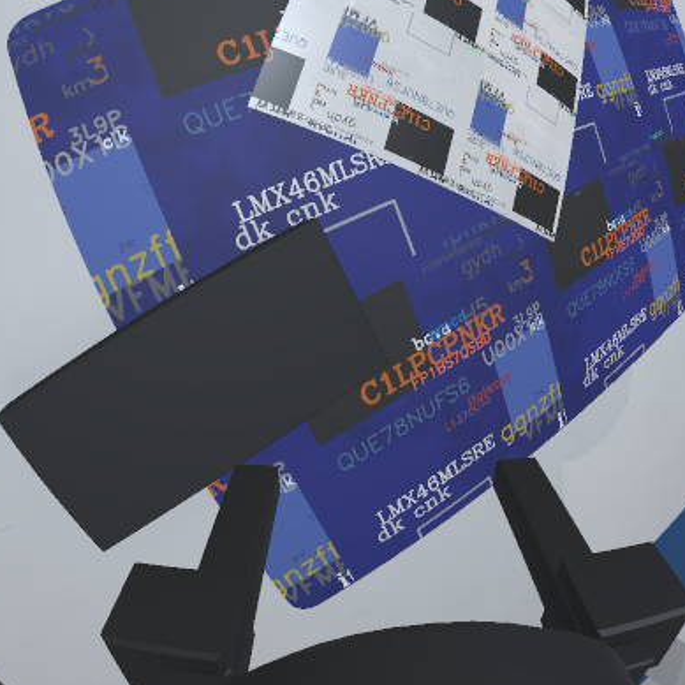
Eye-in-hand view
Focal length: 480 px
Check if the box at (196, 384) is closer to camera than the point at (603, 226). Yep.
Which sits in front relative to the camera, the point at (342, 203) or the point at (152, 222)? The point at (152, 222).
Tell me if the point at (161, 432) is beyond 8.5 cm from the camera. Yep.
For this image, determine the depth of the point at (124, 2). 17.2 cm.
distance from camera to the point at (139, 199)? 19.5 cm.
I'd like the distance from the camera to the point at (147, 409). 19.2 cm.
